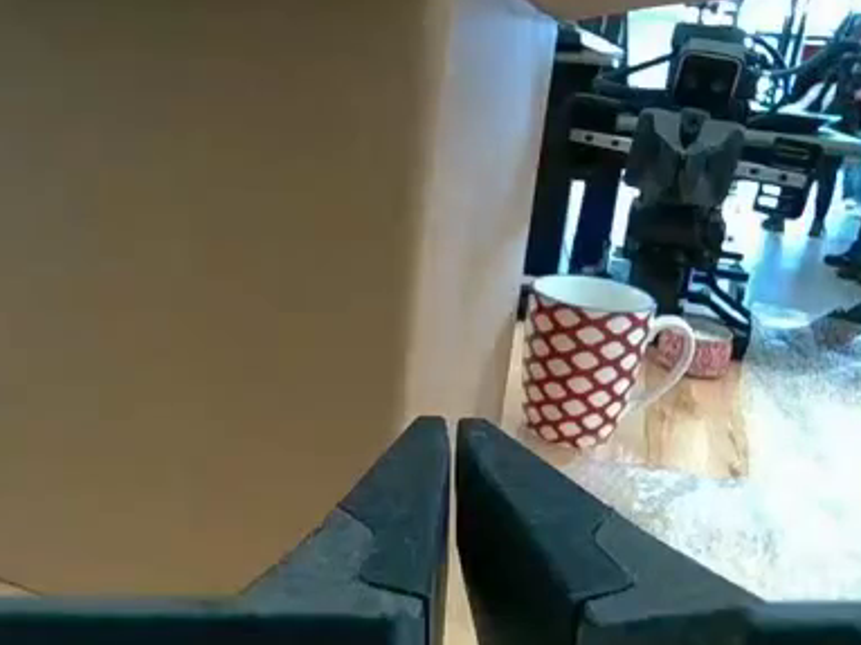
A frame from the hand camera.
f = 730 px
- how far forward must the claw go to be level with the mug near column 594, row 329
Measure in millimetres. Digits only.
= 319
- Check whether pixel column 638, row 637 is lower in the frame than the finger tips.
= yes
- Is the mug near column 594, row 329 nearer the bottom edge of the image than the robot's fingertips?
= no
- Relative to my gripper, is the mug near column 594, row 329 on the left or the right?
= right
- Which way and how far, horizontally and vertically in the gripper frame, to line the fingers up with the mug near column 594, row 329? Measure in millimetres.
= right: 111 and down: 95
